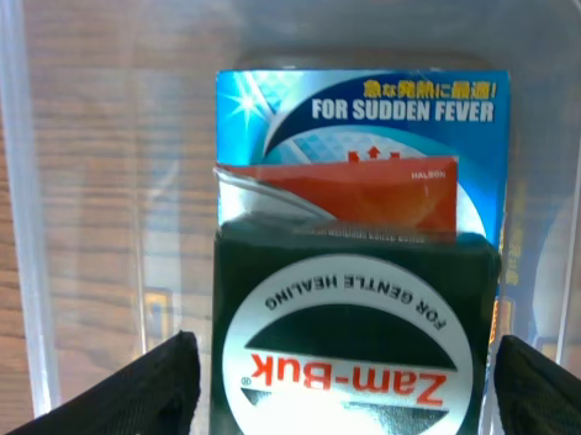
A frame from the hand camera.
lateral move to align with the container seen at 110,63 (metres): left 0.105
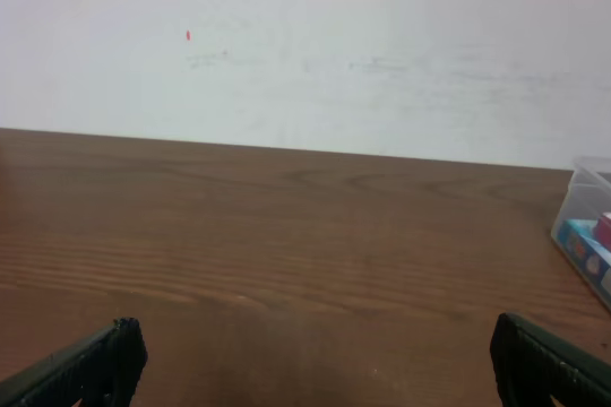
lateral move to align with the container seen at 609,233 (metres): right 0.297
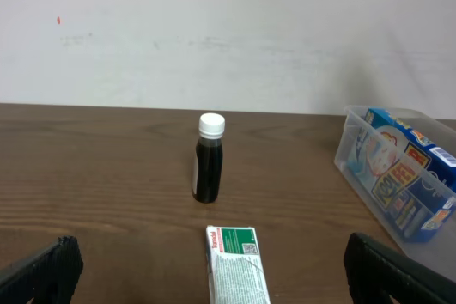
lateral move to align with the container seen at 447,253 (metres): right 0.235
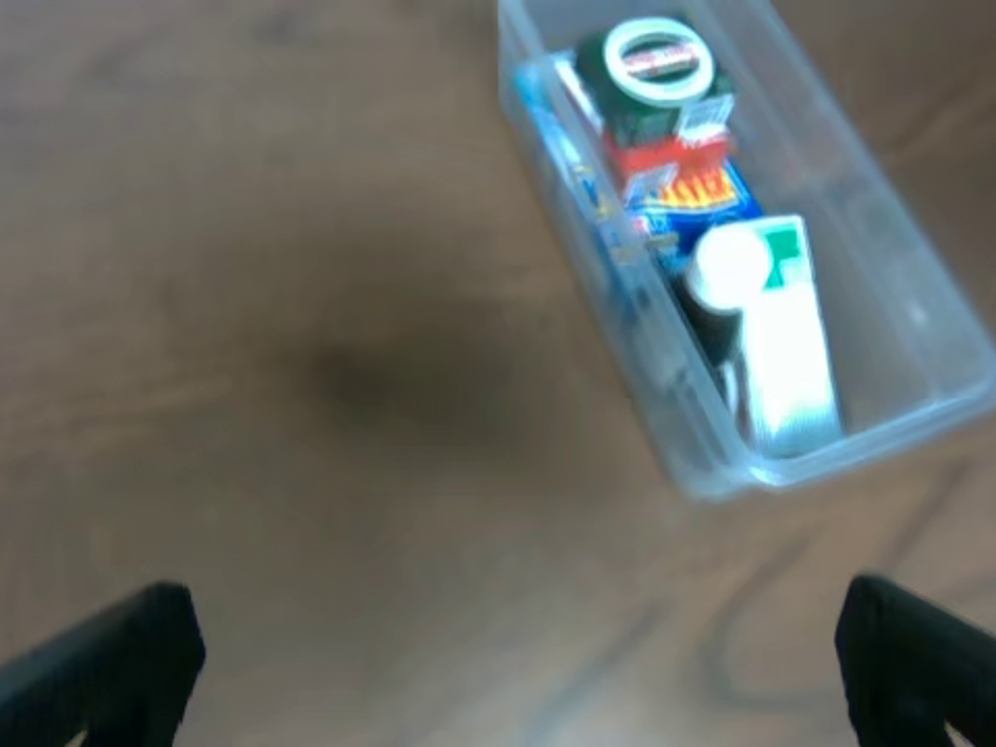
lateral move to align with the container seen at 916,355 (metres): right 0.197
